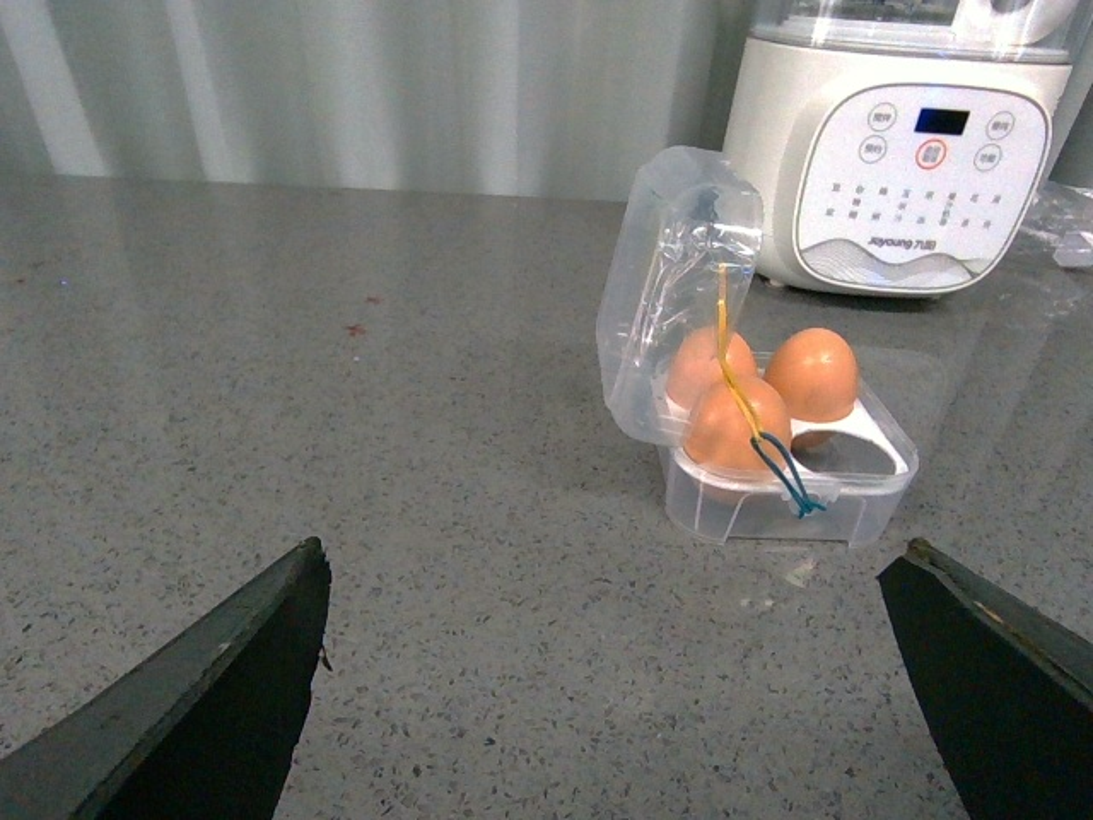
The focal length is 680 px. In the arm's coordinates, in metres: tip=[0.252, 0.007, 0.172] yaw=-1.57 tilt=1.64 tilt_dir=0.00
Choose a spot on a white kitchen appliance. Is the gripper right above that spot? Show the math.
White kitchen appliance: at (897, 154)
Spot straight below the gripper: below the picture
Offset right in the picture ≈ 0.216 m
Offset up in the picture ≈ 0.376 m
Picture right, in the arm's axes = (cos(yaw), sin(yaw)) = (cos(-1.57), sin(-1.57)) = (0.001, -1.000)
Picture up, in the arm's axes = (-sin(yaw), cos(yaw)) = (1.000, 0.001)
Move = offset right × picture right + offset up × picture up = 0.216 × (0.001, -1.000) + 0.376 × (1.000, 0.001) = (0.376, -0.216) m
Goal = tip + move = (0.252, 0.007) + (0.376, -0.216) = (0.628, -0.209) m
Distance to move = √(0.376² + (-0.216)²) = 0.434 m
Lined up (within 0.02 m)? 0.434 ≥ 0.02, so no
